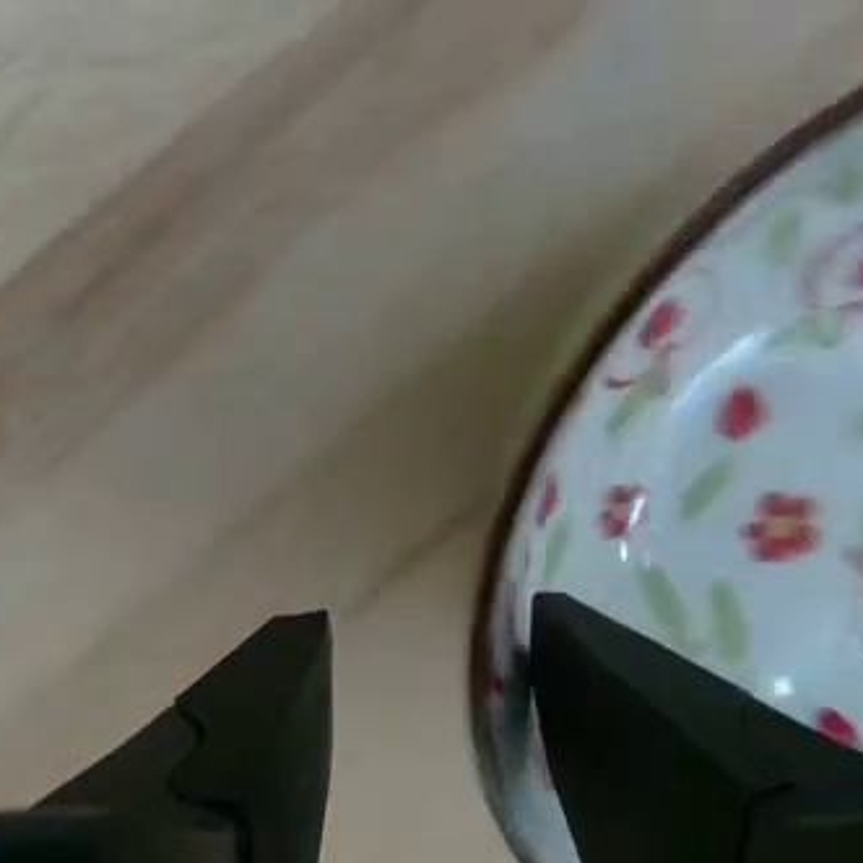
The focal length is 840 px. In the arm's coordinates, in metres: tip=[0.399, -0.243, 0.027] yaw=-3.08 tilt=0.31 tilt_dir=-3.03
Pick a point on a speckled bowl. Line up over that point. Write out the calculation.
Speckled bowl: pixel (859, 443)
Spot straight below the gripper: (348, 533)
Offset right in the image: about 0.075 m
Offset up in the image: about 0.015 m
Image right, in the arm's axes = (cos(yaw), sin(yaw)) = (cos(-3.08), sin(-3.08)) = (-0.998, -0.062)
Image up, in the arm's axes = (-sin(yaw), cos(yaw)) = (0.062, -0.998)
Move = offset right * image right + offset up * image up = 0.075 * (-0.998, -0.062) + 0.015 * (0.062, -0.998) = (-0.074, -0.020) m
Target = tip + move = (0.399, -0.243) + (-0.074, -0.020) = (0.325, -0.263) m
Length of the move = sqrt((-0.074)^2 + (-0.020)^2) = 0.077 m
Lined up to begin with (within 0.02 m)? 0.077 >= 0.02, so no
